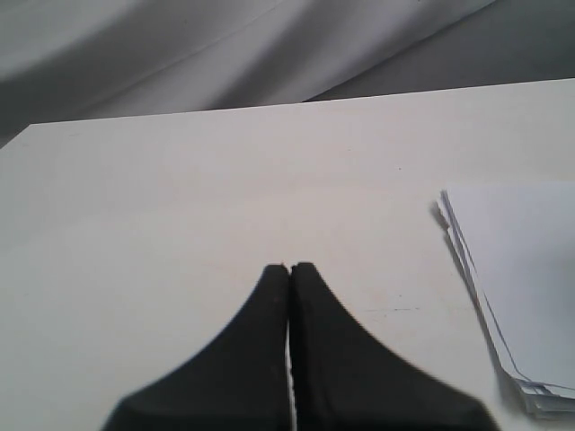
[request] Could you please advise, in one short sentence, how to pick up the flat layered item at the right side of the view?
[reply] Grip it gently by one edge and keep its layers together as you lift.
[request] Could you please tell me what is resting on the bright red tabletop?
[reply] The tabletop is pale, not red; a flat whitish stack rests on it.
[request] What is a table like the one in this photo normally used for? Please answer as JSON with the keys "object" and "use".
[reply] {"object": "table", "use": "supporting items and providing a flat surface to work on"}
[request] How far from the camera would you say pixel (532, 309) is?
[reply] 30.8 cm
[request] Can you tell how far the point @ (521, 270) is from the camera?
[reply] 33.7 cm
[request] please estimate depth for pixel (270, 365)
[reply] 6.8 cm
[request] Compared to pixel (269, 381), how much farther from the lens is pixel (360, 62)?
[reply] 79.6 cm
